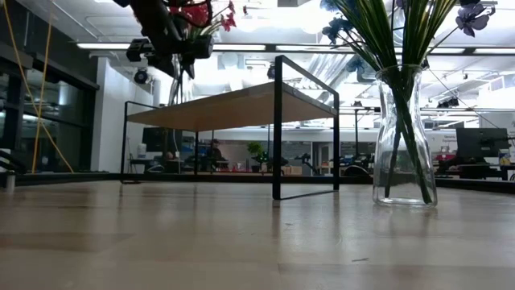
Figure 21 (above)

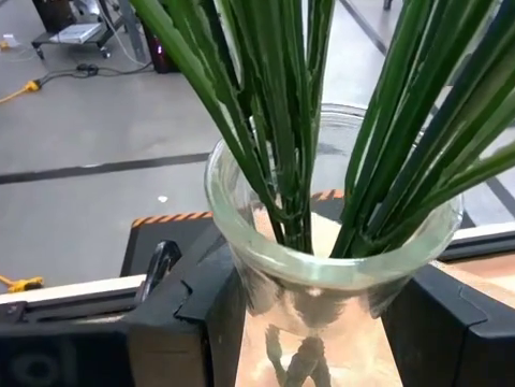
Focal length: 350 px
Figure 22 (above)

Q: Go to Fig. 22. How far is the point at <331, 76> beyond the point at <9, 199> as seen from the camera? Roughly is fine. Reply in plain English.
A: The distance from the camera to the point at <331, 76> exceeds that to the point at <9, 199> by 0.8 metres.
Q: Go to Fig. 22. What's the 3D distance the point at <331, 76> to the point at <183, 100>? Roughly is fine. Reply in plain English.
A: distance from the point at <331, 76> to the point at <183, 100> is roughly 1.1 metres
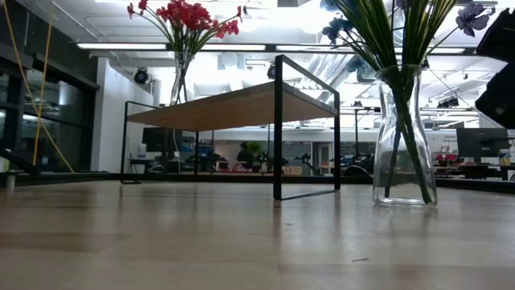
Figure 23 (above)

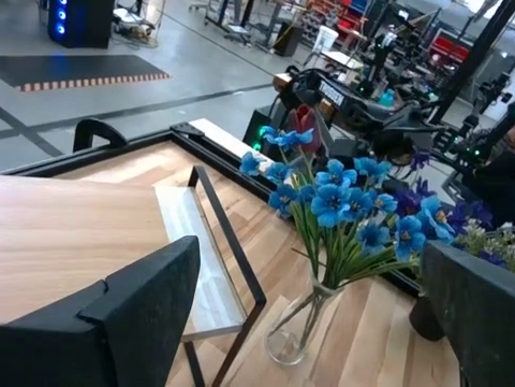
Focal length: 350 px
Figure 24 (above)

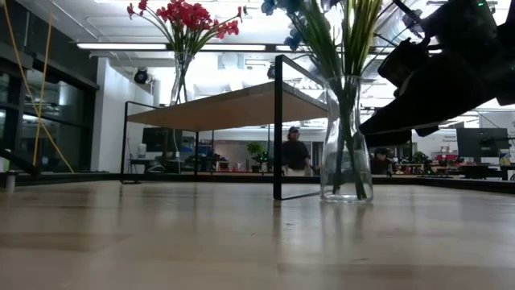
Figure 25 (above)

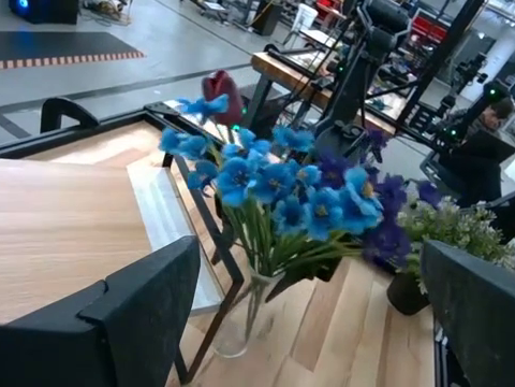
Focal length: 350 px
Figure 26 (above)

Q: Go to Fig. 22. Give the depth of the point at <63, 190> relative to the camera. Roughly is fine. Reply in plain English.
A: From the look of it, the point at <63, 190> is 1.8 metres from the camera.
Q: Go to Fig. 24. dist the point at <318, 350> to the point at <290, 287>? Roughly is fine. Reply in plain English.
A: Between the point at <318, 350> and the point at <290, 287>, the distance is 0.1 metres.
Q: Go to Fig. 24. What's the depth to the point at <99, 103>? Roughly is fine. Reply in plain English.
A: The point at <99, 103> has a depth from the camera of 2.6 metres.
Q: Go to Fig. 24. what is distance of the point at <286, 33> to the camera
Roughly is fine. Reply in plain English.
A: The point at <286, 33> sits 5.3 metres from the camera.
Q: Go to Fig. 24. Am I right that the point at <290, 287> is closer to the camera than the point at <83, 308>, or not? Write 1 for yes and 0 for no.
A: 0
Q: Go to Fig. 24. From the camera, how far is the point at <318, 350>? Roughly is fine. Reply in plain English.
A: The point at <318, 350> is at a depth of 0.5 metres.
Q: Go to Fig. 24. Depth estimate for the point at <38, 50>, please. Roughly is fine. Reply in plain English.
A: The point at <38, 50> has a depth from the camera of 2.9 metres.
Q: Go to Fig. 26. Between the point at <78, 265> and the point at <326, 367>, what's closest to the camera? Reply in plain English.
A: Of the point at <78, 265> and the point at <326, 367>, the shallower in depth is the point at <78, 265>.
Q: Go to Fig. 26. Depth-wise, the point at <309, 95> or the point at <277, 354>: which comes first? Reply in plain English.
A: Looking at the point at <309, 95> and the point at <277, 354>, the camera sits closer to the point at <277, 354>.
